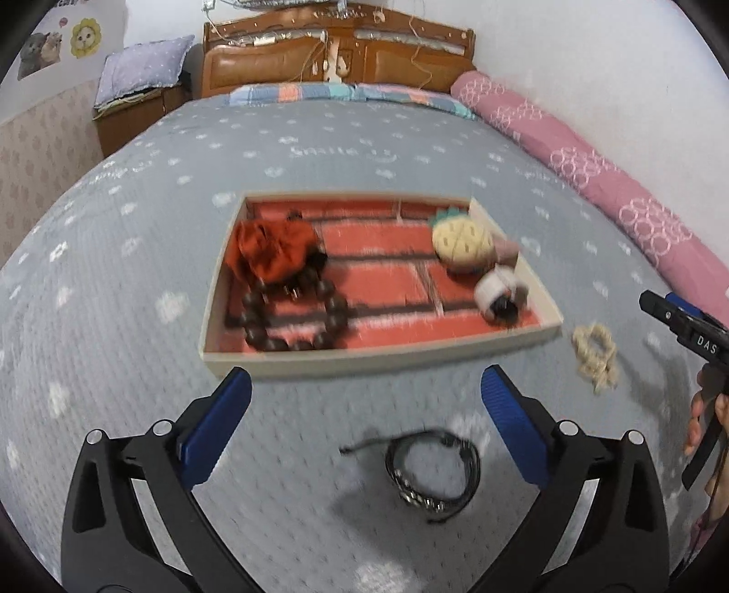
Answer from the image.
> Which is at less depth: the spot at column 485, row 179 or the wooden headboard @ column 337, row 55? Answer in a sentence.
The nearer one is the spot at column 485, row 179.
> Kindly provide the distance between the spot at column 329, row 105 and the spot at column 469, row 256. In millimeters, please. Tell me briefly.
Somewhere around 1096mm.
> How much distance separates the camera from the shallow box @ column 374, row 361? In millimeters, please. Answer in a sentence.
I'd say 202mm.
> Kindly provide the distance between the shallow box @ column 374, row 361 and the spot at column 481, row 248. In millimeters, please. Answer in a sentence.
I'd say 148mm.
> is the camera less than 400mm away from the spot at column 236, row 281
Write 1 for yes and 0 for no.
1
